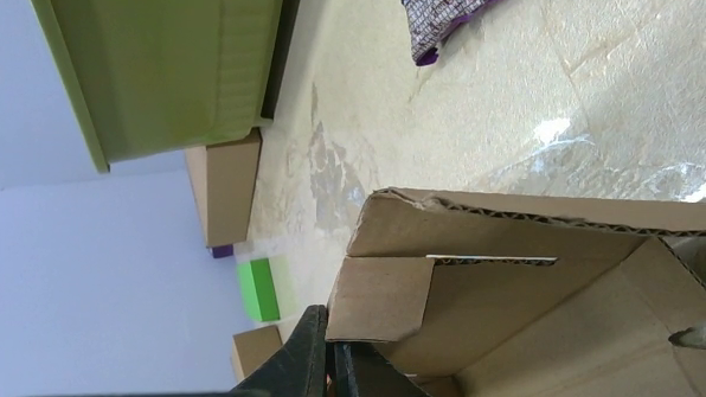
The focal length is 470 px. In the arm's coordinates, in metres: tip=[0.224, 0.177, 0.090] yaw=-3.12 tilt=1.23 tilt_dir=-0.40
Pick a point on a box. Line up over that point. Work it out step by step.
Box: pixel (546, 301)
Going straight down, the gripper lands at: (535, 273)
Offset right in the image ≈ 0.019 m
Offset up in the image ≈ 0.002 m
Image right, in the arm's axes = (cos(yaw), sin(yaw)) = (cos(-3.12), sin(-3.12)) = (-1.000, -0.022)
Image up, in the arm's axes = (-sin(yaw), cos(yaw)) = (0.022, -1.000)
Move = offset right × image right + offset up × image up = 0.019 × (-1.000, -0.022) + 0.002 × (0.022, -1.000) = (-0.019, -0.002) m
Target = tip + move = (0.224, 0.177) + (-0.019, -0.002) = (0.205, 0.175) m
Length of the move = √((-0.019)² + (-0.002)²) = 0.019 m
Lined up already (within 0.02 m)? 0.019 < 0.02, so yes
